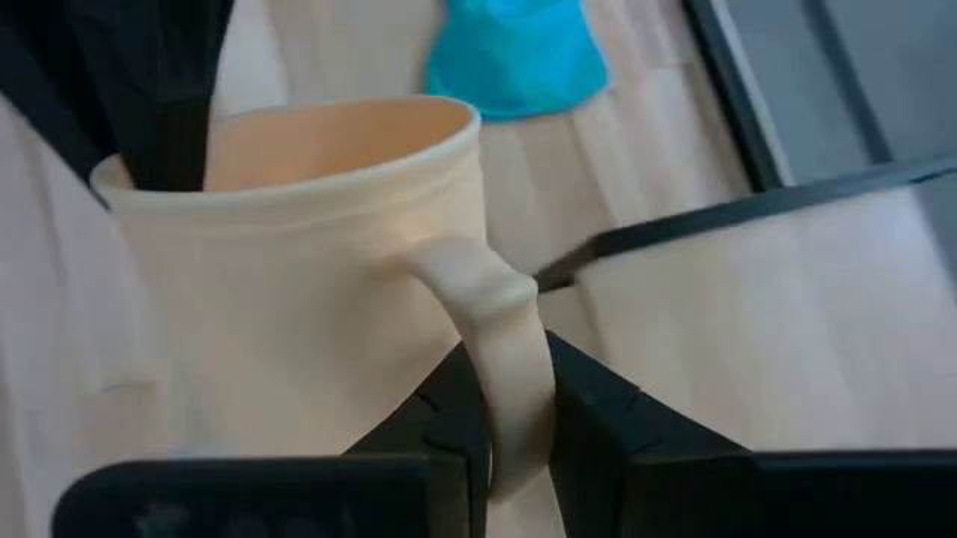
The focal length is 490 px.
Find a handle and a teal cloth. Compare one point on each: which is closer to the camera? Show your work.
Handle: at (486, 293), depth ~ 7.5 cm
Teal cloth: at (516, 60), depth ~ 38.7 cm
Depths: 7.5 < 38.7
Closer to the camera: handle
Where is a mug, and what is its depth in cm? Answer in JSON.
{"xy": [323, 274], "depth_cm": 9.0}
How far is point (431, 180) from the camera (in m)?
0.09
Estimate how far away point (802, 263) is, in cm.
25.0
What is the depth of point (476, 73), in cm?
38.8
